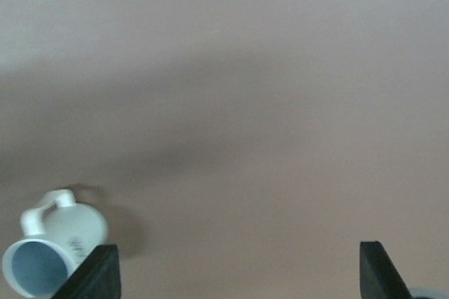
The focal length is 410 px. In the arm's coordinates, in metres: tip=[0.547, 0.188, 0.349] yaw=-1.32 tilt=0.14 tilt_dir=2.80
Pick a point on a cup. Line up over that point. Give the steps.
Cup: at (62, 229)
Going straight down, the gripper lands at: (279, 83)
Offset right in the picture ≈ -0.259 m
Offset up in the picture ≈ -0.168 m
Picture right, in the arm's axes = (cos(yaw), sin(yaw)) = (cos(-1.32), sin(-1.32)) = (0.248, -0.969)
Picture up, in the arm's axes = (-sin(yaw), cos(yaw)) = (0.969, 0.248)
Move = offset right × picture right + offset up × picture up = -0.259 × (0.248, -0.969) + (-0.168) × (0.969, 0.248) = (-0.227, 0.209) m
Target = tip + move = (0.547, 0.188) + (-0.227, 0.209) = (0.320, 0.397) m
Distance to move = √((-0.227)² + 0.209²) = 0.309 m
Lined up to begin with (within 0.02 m)? 0.309 ≥ 0.02, so no
